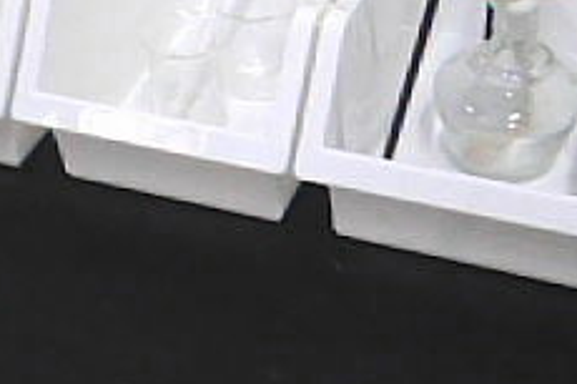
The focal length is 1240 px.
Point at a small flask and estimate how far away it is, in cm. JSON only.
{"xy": [508, 101], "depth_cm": 65.4}
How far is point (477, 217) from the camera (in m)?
0.57
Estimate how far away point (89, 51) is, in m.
0.69
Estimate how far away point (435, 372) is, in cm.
56.8
